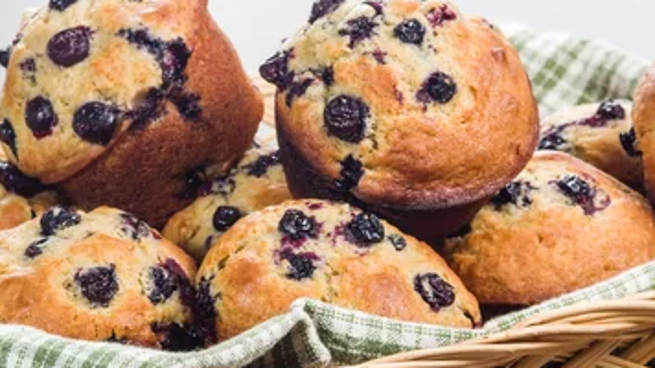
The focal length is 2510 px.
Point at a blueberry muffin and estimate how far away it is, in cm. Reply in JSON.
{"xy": [326, 271], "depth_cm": 66.5}
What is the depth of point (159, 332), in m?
0.667
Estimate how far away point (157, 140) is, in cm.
70.8
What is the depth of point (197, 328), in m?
0.676
